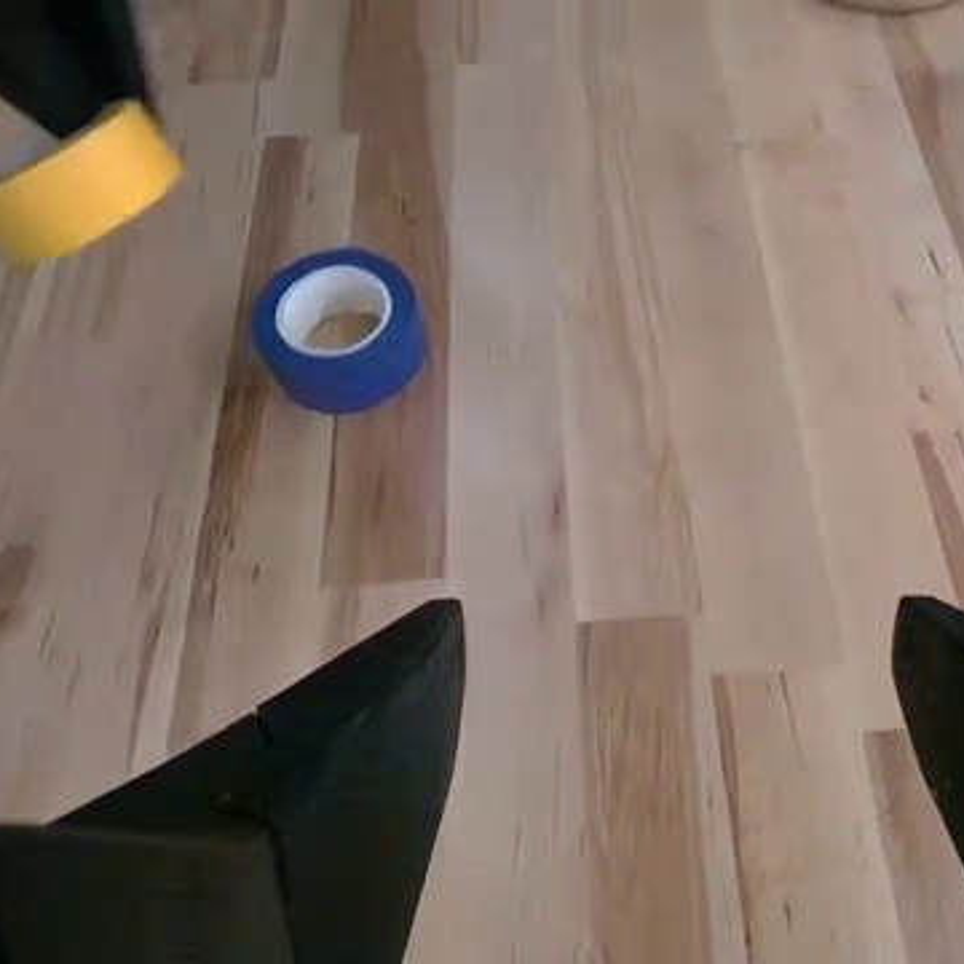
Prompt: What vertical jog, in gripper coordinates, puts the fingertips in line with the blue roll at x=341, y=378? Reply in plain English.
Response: The TCP, moving up or down in the gripper frame to center on the blue roll at x=341, y=378, needs to go 2.1 cm down.

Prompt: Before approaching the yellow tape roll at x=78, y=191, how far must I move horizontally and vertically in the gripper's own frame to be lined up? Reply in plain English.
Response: The in-plane displacement from the gripper axis to the yellow tape roll at x=78, y=191 amounts to 17.6 cm to the left and 4.6 cm up.

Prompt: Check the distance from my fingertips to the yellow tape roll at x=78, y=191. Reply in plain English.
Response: The gap from the gripper tips to the yellow tape roll at x=78, y=191 is around 26.0 cm.

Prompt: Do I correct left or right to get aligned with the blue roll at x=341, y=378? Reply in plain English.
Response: The blue roll at x=341, y=378 is positioned to the gripper's left.

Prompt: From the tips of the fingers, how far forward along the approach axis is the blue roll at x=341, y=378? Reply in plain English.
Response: Moving straight along its axis, the tool tip reaches the level of the blue roll at x=341, y=378 after 21.8 cm.

